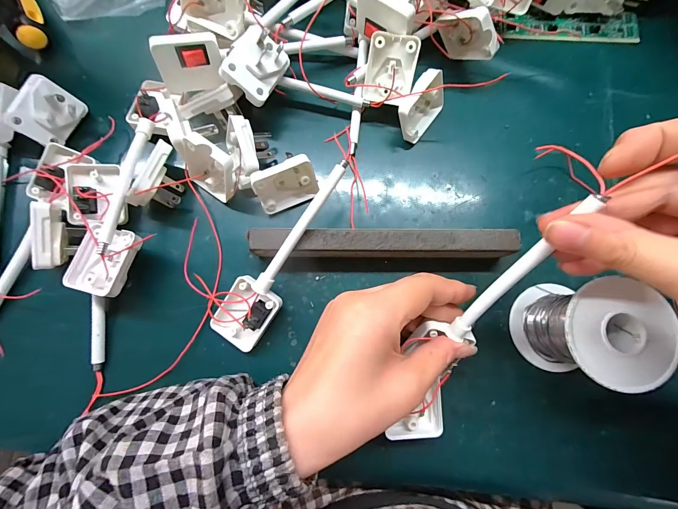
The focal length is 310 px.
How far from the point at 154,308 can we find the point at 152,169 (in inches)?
4.94

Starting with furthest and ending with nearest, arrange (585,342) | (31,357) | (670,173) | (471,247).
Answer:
(31,357) → (471,247) → (585,342) → (670,173)

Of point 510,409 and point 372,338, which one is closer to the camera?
point 372,338

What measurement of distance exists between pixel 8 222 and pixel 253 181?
8.77 inches

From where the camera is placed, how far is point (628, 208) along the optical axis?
144 mm

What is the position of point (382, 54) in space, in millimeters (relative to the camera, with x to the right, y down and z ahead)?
(35, -160, 251)

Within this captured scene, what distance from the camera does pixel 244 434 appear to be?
0.530ft

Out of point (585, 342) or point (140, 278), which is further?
point (140, 278)

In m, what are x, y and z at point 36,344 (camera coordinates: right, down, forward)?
(-0.665, 0.198, 0.691)

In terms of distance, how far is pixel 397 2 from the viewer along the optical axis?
0.764 ft

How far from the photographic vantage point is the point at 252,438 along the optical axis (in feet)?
0.52

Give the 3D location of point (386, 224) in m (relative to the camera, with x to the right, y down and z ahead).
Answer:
(0.040, -0.025, 0.262)

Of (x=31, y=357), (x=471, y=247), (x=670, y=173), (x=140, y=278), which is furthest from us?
(x=31, y=357)

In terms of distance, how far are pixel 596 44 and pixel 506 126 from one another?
12.2cm

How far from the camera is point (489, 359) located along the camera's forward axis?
0.802 feet

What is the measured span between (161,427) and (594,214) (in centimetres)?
23.7

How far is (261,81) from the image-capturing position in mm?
241

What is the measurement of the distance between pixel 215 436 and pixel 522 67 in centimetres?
37.2

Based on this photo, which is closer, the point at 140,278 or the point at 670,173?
the point at 670,173

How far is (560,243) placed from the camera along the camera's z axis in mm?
148

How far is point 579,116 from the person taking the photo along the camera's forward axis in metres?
0.28

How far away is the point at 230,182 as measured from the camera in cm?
24.1

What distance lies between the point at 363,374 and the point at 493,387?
141 millimetres
